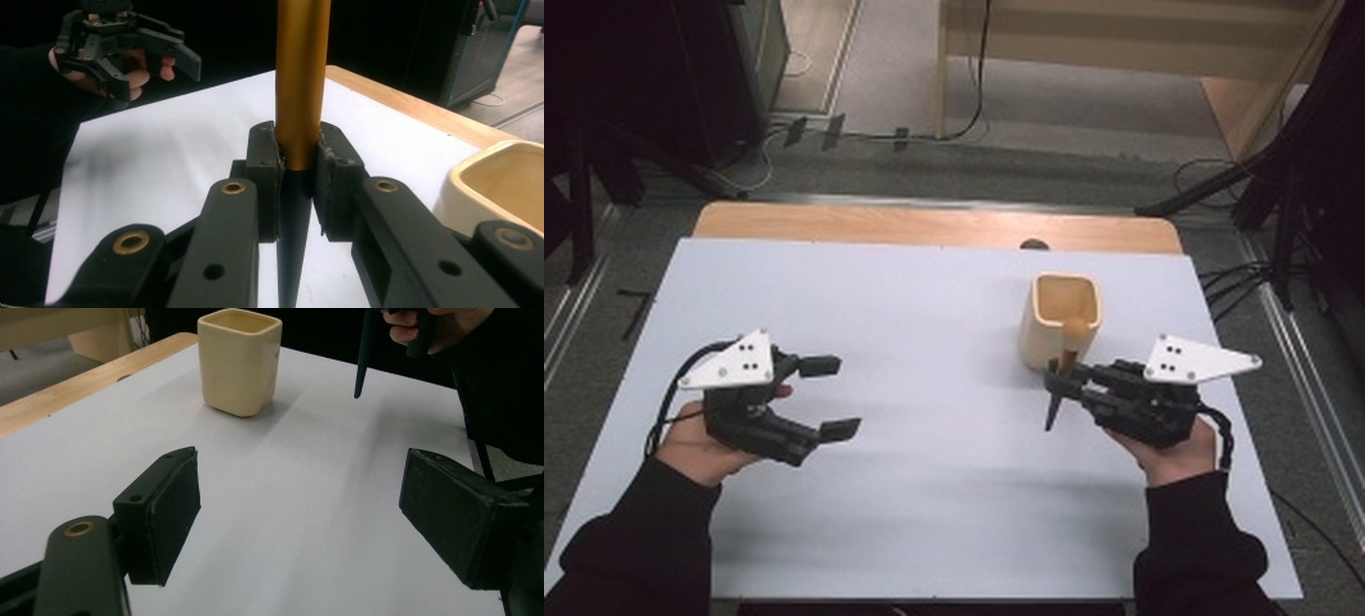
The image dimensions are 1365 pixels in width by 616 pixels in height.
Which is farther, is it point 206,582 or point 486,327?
point 486,327

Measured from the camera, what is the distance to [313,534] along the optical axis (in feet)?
0.816

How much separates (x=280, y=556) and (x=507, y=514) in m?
0.184

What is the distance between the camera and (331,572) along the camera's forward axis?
225 mm

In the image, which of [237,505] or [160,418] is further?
[160,418]

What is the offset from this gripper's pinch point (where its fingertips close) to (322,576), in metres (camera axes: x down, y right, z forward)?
(0.089, 0.030, 0.109)

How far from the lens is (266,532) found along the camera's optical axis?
0.808 ft

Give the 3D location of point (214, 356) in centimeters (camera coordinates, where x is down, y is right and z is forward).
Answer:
(-12.2, -6.6, 32.2)

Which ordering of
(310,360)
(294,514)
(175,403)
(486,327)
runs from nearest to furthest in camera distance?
(294,514), (486,327), (175,403), (310,360)

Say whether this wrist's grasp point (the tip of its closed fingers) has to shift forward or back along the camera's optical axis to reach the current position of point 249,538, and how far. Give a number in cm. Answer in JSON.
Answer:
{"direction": "forward", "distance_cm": 12.8}

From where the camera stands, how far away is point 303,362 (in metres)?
0.516

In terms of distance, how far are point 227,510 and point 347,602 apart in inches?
4.95

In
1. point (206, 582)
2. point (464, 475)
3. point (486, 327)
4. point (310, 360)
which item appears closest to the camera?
point (464, 475)

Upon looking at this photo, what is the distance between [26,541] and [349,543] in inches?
10.41

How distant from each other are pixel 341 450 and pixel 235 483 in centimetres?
13.9

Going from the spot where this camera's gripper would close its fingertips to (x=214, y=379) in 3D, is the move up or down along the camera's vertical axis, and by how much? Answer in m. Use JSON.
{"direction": "up", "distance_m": 0.104}

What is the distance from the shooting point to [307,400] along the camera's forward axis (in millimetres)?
419

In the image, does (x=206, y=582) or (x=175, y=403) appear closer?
(x=206, y=582)

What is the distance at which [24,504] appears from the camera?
9.57 inches

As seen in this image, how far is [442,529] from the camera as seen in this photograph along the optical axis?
82mm

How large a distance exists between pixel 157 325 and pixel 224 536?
54.76 inches

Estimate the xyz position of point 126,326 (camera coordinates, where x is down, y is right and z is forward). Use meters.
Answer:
(-0.806, -0.867, 1.645)

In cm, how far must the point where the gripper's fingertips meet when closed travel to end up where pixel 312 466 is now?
20.7

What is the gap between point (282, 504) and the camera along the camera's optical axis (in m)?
0.272

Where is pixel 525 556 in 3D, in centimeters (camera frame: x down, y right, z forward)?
(2.1, 5.8, 6.3)

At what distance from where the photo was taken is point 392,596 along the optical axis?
0.702 ft

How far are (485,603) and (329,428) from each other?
23.9 centimetres
